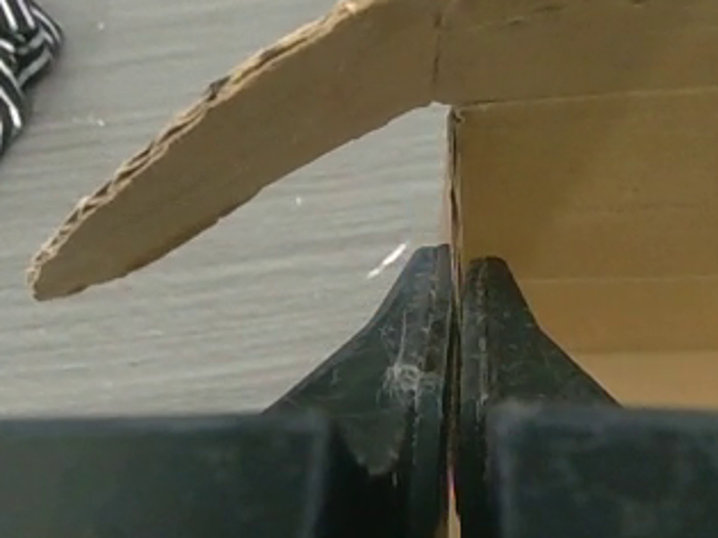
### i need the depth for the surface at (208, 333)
40.4 cm

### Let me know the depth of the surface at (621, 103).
15.6 cm

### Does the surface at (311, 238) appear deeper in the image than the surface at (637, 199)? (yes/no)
Yes

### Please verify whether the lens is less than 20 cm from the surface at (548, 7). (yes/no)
Yes

